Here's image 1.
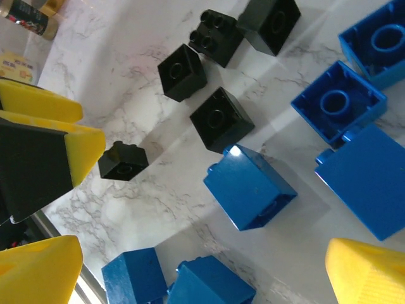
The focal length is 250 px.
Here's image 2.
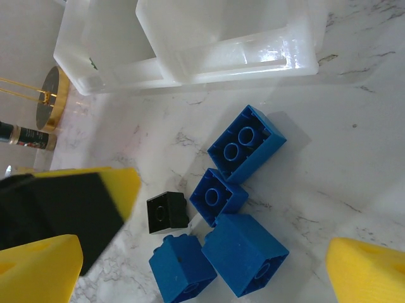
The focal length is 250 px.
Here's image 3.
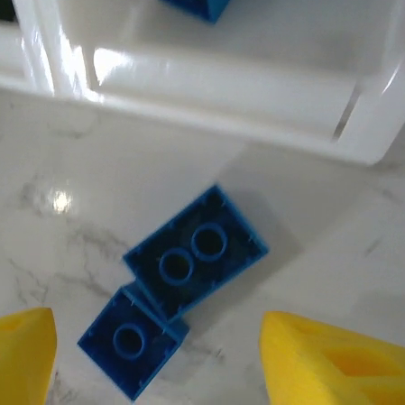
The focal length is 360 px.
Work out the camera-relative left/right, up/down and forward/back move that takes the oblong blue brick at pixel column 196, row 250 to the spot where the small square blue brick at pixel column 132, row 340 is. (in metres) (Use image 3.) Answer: Left 0.025 m, down 0.038 m, forward 0.007 m
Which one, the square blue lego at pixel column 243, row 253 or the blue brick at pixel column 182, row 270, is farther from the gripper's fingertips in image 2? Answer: The blue brick
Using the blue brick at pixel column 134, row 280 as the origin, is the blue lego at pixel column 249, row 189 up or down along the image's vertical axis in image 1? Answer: Up
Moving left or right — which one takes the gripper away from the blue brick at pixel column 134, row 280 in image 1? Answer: Right
